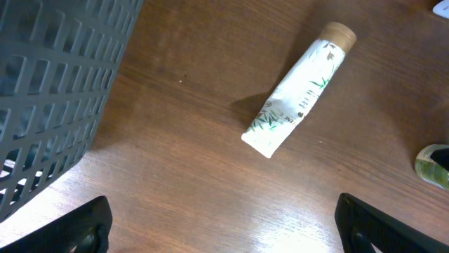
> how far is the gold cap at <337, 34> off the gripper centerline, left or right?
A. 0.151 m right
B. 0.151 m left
A
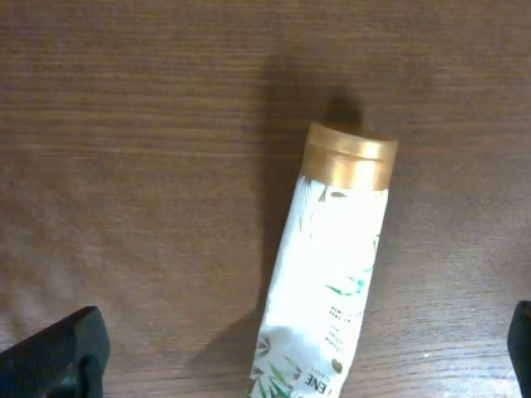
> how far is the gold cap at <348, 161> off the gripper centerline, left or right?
0.018 m right
